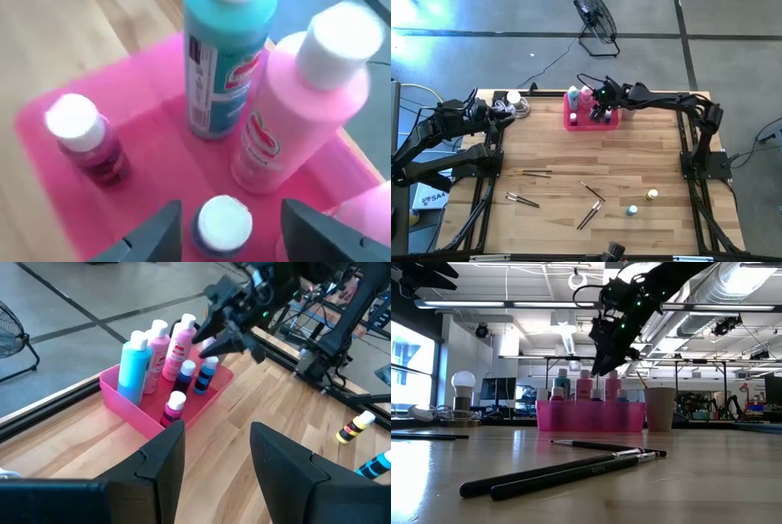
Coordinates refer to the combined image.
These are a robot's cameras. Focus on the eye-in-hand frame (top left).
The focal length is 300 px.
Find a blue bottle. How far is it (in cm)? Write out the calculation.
Pixel: (222, 226)
Endpoints: (197, 212), (246, 240)
Apparent size = sqrt((246 - 197)^2 + (240 - 212)^2) = 56 px
Physical size ≈ 2.8 cm
Depth = focal length * physical size / apparent size = 300 * 2.8 / 56 = 15.0 cm
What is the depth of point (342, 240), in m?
0.071
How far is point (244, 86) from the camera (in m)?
0.200
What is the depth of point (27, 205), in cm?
24.1
